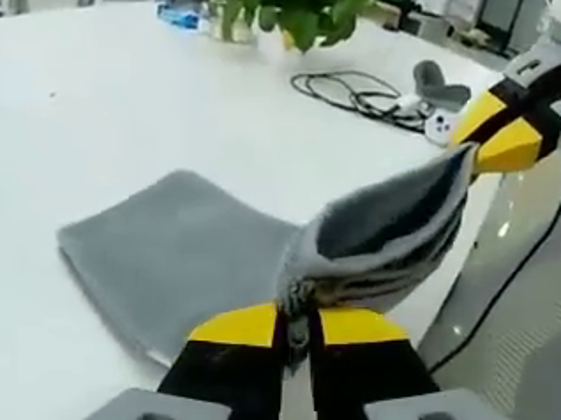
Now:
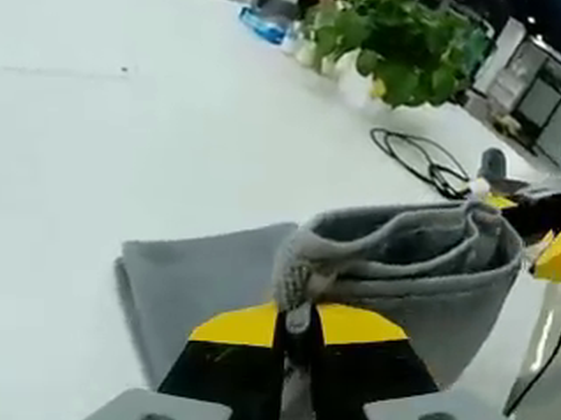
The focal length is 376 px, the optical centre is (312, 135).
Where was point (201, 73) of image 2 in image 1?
[121, 76]
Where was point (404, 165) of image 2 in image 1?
[328, 101]
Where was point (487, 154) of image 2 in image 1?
[419, 68]
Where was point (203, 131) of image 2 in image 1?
[123, 123]
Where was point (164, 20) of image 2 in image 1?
[86, 41]
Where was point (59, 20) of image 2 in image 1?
out of view
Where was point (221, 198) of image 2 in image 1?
[138, 171]
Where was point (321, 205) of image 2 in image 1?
[232, 154]
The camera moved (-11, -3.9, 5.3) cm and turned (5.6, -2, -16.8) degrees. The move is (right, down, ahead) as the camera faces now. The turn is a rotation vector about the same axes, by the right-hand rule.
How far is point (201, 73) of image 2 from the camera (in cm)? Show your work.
Same point in image 1: (121, 76)
Lens distortion: too large to triangulate
Depth by eye ≈ 58.0 cm
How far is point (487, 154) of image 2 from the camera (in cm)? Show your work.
Same point in image 1: (419, 68)
Lens distortion: too large to triangulate
Depth by eye ≈ 85.9 cm
